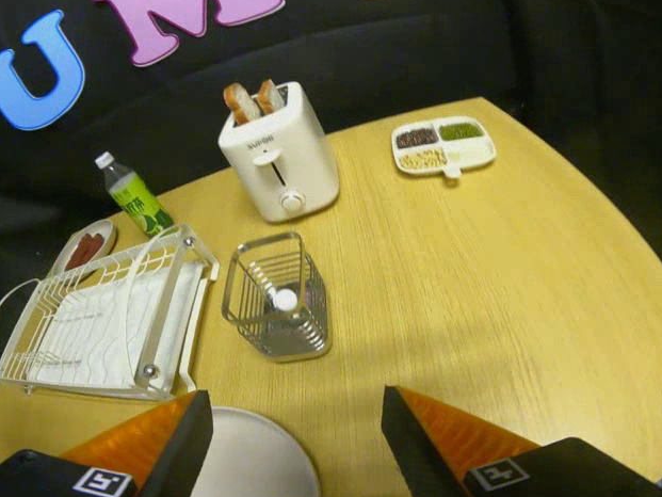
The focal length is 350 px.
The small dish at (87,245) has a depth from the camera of 25 in.
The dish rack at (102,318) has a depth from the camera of 18 in.
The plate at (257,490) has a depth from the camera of 9 in.
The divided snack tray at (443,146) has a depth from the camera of 19 in.
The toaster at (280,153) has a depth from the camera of 16 in.
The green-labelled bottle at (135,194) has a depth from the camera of 20 in.
